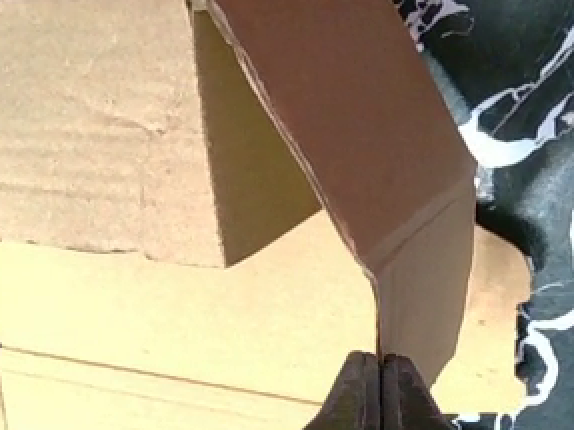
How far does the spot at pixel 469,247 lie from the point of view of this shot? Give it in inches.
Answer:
Depth: 7.8 inches.
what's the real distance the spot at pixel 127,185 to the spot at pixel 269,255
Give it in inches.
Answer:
It comes to 4.3 inches.
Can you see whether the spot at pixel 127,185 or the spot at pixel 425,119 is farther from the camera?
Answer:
I'd go with the spot at pixel 425,119.
